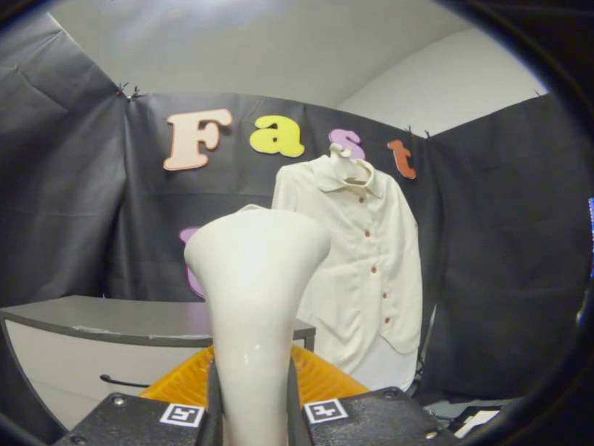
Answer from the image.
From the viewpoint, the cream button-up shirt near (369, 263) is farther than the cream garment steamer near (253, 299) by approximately 42.7 cm.
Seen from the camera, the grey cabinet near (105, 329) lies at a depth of 20.8 cm.
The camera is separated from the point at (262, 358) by 9.5 cm.
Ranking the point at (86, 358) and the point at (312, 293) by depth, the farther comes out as the point at (312, 293).
